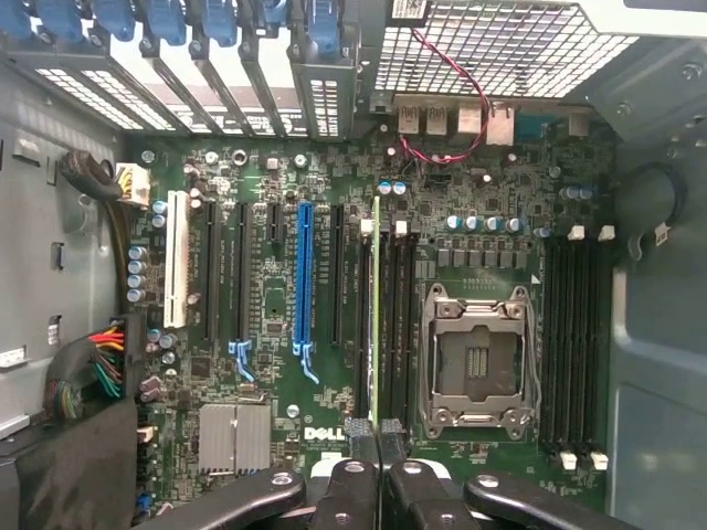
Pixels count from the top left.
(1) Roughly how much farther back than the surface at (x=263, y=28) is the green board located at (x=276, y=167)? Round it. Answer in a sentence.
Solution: The green board located at (x=276, y=167) is 0.11m farther back.
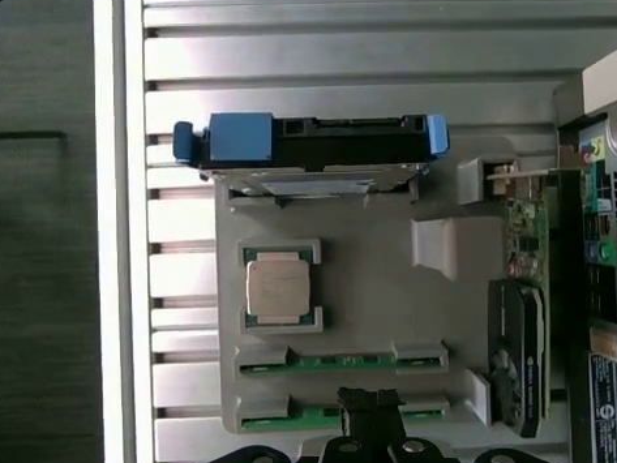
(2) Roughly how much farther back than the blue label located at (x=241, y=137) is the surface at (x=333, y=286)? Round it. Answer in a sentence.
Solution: The surface at (x=333, y=286) is 0.15m farther back.
